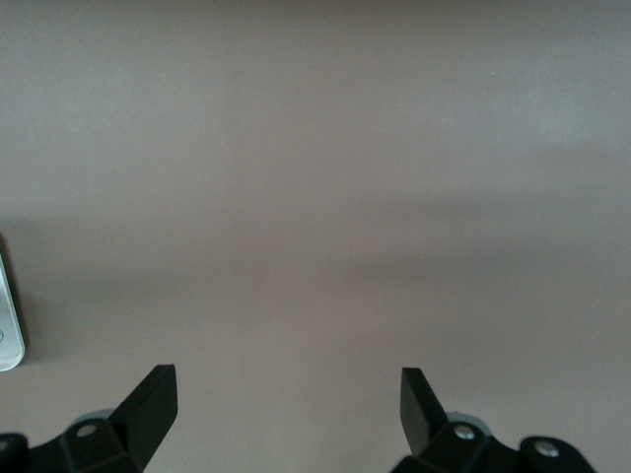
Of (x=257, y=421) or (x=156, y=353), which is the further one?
(x=257, y=421)

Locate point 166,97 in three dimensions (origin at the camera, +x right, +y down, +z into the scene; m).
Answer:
(-0.194, -0.180, 0.483)

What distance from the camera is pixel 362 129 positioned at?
0.510 m

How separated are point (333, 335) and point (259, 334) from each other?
0.366ft

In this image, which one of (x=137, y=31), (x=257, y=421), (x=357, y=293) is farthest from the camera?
(x=257, y=421)

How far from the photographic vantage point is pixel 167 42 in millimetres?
468

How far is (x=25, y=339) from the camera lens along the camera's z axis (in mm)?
550

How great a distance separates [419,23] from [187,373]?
59.1cm

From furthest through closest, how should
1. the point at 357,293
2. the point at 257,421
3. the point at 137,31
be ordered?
the point at 257,421
the point at 357,293
the point at 137,31

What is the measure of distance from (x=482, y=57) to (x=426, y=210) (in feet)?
0.696

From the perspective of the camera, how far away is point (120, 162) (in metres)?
0.499

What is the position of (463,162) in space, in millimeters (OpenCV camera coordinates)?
(203, -106, 529)

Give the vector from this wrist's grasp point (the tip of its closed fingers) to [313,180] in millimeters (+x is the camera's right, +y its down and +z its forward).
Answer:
(4, -138, 358)

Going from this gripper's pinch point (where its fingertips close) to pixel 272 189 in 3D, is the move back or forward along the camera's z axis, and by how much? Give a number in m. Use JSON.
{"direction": "forward", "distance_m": 0.357}

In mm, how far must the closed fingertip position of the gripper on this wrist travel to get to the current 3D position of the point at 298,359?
442

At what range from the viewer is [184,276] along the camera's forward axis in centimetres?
54.3

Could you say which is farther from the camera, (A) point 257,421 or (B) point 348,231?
(A) point 257,421

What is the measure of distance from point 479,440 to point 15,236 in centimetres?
61.7

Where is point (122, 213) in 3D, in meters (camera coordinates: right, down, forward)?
(-0.265, -0.034, 0.516)

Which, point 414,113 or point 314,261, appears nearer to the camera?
point 414,113

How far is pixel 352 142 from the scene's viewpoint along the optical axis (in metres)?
0.513

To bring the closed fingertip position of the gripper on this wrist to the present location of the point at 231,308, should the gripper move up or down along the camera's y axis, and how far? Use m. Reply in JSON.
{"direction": "down", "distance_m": 0.044}

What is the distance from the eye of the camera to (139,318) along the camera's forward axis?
55.4 cm

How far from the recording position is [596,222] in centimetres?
56.4

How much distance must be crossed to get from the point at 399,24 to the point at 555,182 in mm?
313

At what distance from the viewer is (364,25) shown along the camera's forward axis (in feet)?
1.569

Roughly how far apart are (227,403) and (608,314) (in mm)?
623
